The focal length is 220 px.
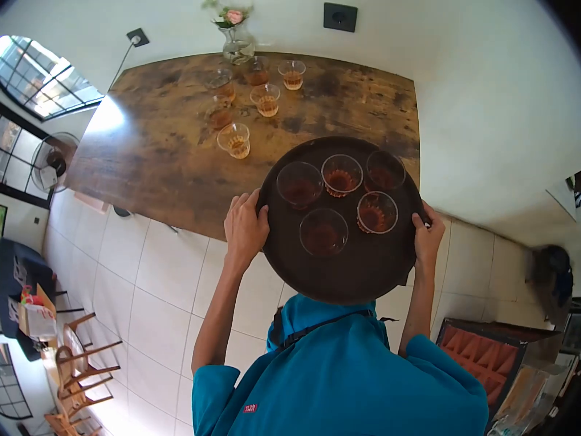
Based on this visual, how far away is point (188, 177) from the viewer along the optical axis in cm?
48.5

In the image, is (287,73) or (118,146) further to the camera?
(118,146)

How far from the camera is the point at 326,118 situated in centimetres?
49.8

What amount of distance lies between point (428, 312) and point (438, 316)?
1.49 meters

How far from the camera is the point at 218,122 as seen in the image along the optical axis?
48.6cm

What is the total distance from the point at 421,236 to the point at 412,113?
0.35m

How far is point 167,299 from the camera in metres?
1.43

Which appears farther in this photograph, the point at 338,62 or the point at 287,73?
the point at 338,62

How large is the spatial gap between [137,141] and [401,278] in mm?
799

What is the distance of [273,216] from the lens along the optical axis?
0.43 metres

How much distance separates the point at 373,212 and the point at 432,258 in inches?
5.93

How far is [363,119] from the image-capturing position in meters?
0.49

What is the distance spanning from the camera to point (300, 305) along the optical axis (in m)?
0.59

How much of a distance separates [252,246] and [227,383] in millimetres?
243

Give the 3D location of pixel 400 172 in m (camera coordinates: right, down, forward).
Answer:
(0.228, -0.093, 0.413)

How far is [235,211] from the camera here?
15.18 inches

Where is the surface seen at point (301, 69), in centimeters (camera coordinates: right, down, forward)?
(3.6, -39.1, 49.1)

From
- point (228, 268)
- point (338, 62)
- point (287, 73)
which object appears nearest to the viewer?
point (228, 268)

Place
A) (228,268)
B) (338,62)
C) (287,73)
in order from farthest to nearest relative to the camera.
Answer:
(338,62) > (287,73) > (228,268)

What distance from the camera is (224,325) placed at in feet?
1.17

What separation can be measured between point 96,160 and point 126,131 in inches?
6.12

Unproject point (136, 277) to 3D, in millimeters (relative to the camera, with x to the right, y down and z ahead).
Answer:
(-1301, 505, 1515)
